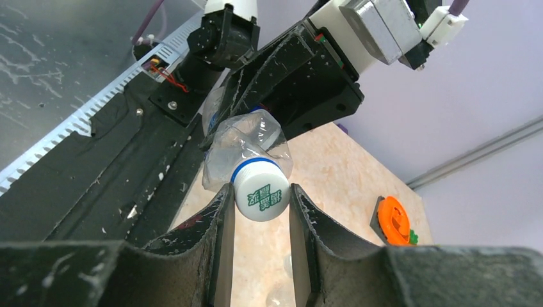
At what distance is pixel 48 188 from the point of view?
0.892 ft

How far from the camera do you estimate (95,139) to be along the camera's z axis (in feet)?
1.073

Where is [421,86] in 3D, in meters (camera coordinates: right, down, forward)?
(0.401, -0.186, 0.739)

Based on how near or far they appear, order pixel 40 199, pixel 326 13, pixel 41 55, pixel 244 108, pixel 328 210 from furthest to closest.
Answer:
pixel 328 210
pixel 41 55
pixel 40 199
pixel 244 108
pixel 326 13

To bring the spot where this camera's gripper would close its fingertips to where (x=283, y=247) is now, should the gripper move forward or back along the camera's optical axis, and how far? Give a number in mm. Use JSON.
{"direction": "back", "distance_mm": 73}

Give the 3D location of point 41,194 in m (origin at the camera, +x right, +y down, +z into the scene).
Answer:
(-0.224, 0.038, 0.266)

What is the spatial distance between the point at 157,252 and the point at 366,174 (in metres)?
0.743

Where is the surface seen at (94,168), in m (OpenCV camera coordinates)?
(-0.200, 0.015, 0.309)

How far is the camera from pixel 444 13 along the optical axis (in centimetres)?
15.5

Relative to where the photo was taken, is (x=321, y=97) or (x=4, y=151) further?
(x=4, y=151)

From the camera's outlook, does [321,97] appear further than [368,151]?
No

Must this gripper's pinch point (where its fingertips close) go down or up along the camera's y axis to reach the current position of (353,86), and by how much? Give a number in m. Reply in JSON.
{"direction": "up", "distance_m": 0.073}

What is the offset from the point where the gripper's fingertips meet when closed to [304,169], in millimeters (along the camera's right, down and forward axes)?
(72, 10, 432)

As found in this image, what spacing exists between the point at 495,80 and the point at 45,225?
3.057ft

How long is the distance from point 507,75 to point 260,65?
0.765 meters

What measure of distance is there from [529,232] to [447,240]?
0.604 ft

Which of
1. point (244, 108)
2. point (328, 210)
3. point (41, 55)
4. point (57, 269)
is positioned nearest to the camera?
point (57, 269)

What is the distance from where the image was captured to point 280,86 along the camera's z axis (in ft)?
0.759

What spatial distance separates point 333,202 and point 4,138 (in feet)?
1.709

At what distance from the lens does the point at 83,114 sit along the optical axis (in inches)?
13.15

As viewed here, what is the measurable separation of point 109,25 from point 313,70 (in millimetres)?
394

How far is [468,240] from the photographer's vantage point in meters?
0.736

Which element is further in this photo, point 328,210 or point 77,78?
point 328,210

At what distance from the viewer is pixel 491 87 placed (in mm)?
708

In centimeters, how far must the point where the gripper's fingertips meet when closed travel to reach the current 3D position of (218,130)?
7.2

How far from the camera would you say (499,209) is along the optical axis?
0.716 metres

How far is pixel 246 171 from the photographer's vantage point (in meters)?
0.141
